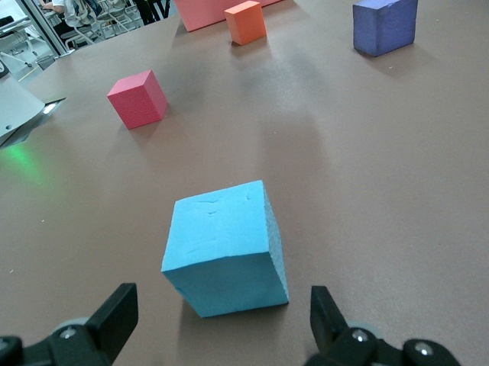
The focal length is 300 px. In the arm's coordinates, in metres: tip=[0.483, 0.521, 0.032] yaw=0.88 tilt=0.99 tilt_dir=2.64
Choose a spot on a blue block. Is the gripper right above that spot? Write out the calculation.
Blue block: pixel (223, 258)
Going straight down, the gripper lands at: (249, 324)
Offset right in the picture ≈ 0.001 m
Offset up in the picture ≈ 0.013 m
Picture right, in the arm's axes = (cos(yaw), sin(yaw)) = (cos(0.88), sin(0.88)) = (0.637, 0.771)
Picture up, in the arm's axes = (-sin(yaw), cos(yaw)) = (-0.771, 0.637)
Move = offset right · picture right + offset up · picture up = 0.001 · (0.637, 0.771) + 0.013 · (-0.771, 0.637) = (-0.009, 0.009) m
Goal = tip + move = (0.483, 0.521) + (-0.009, 0.009) = (0.474, 0.530) m
Distance to move = √((-0.009)² + 0.009²) = 0.013 m
Lined up (within 0.02 m)? 0.013 < 0.02, so yes
